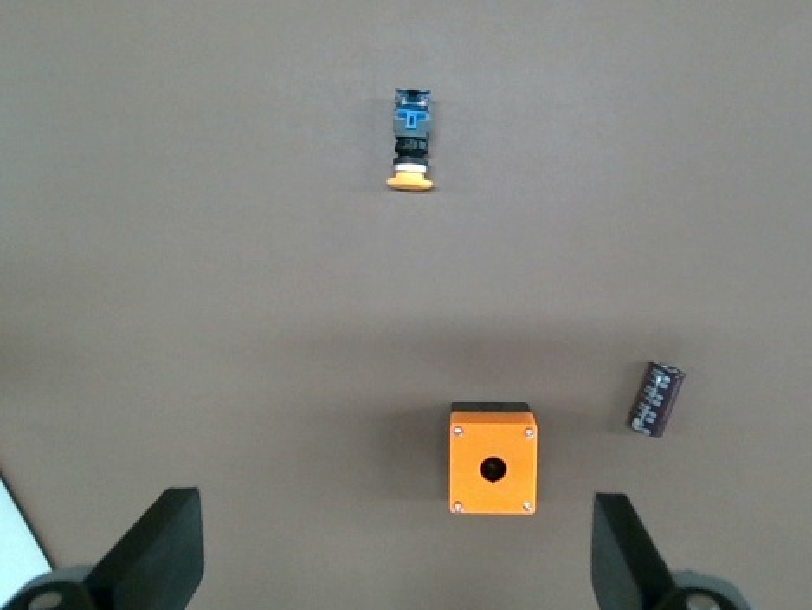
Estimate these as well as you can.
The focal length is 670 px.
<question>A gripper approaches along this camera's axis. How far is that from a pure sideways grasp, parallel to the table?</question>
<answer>80°</answer>
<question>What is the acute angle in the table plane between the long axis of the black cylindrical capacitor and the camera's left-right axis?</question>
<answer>72°</answer>
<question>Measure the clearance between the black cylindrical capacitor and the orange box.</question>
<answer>9.2 centimetres</answer>
